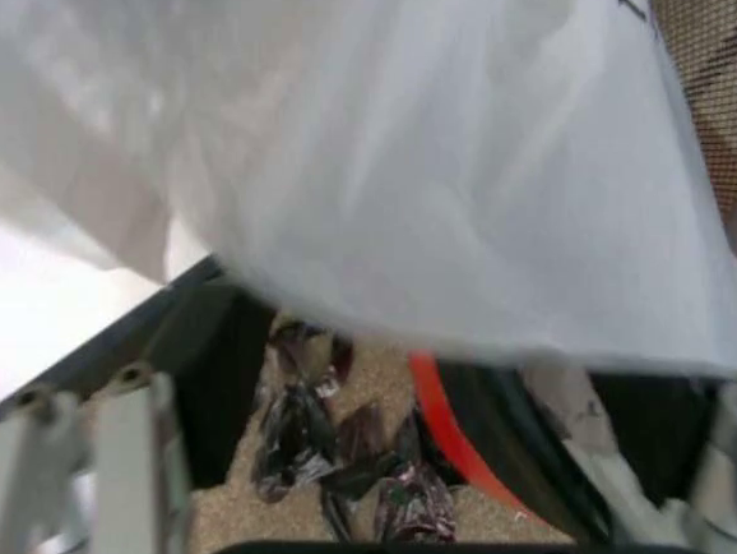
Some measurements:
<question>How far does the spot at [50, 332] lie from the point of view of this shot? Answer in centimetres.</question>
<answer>The camera is separated from the spot at [50, 332] by 26.5 cm.</answer>
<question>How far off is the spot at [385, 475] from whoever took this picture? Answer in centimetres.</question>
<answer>The spot at [385, 475] sits 33.3 cm from the camera.</answer>
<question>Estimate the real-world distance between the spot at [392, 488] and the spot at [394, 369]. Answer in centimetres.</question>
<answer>Measured point to point, the spot at [392, 488] and the spot at [394, 369] are 7.2 cm apart.</answer>
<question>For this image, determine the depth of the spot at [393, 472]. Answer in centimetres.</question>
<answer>From the lens, the spot at [393, 472] is about 33.3 cm away.</answer>
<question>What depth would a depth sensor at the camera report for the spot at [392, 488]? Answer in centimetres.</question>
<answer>The spot at [392, 488] lies at roughly 33.0 cm from the camera.</answer>
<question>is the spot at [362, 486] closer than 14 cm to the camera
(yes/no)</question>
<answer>No</answer>
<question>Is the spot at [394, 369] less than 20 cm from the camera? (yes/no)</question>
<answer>No</answer>
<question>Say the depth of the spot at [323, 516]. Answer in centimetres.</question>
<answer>The z-distance from the camera to the spot at [323, 516] is 32.6 cm.</answer>
